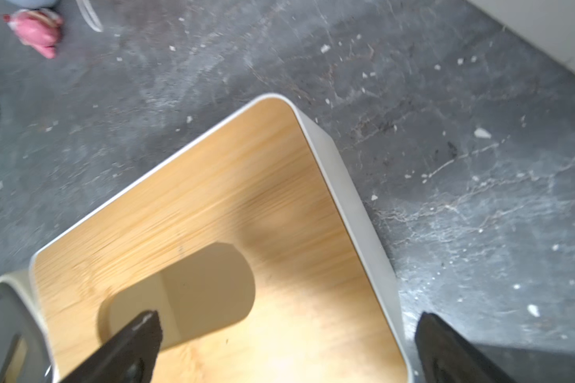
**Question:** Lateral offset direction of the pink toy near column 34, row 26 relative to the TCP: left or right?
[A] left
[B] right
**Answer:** A

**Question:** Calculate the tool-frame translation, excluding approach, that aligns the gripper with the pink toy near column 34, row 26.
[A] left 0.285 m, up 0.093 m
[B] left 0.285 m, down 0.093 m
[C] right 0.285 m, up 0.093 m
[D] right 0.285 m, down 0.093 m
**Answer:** A

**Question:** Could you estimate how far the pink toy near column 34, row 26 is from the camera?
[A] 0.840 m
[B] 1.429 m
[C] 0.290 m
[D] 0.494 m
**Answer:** C

